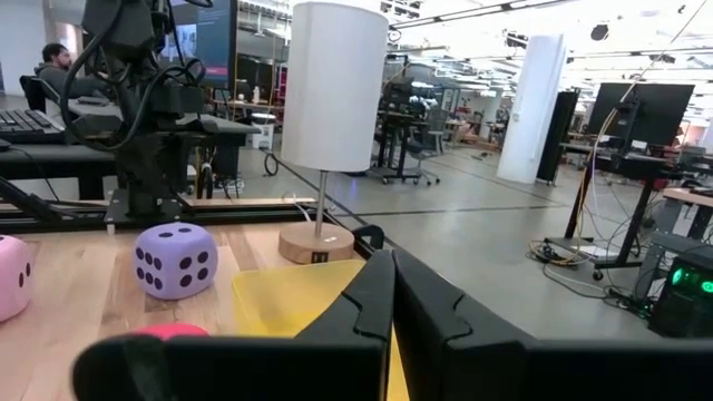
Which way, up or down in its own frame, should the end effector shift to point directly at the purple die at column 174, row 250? down
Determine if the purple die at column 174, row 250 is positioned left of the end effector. yes
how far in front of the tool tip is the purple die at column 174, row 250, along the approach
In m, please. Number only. 0.312
